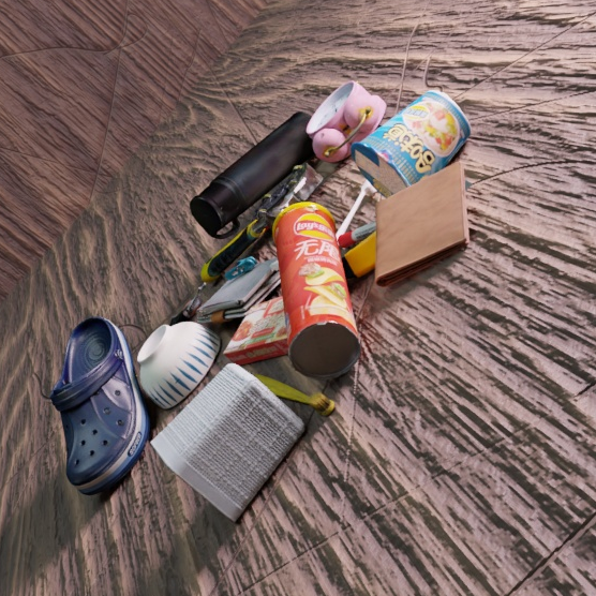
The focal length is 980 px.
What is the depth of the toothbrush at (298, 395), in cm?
98.7
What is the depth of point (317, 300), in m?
0.970
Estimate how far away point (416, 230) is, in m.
1.027
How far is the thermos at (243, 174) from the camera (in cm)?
145.1
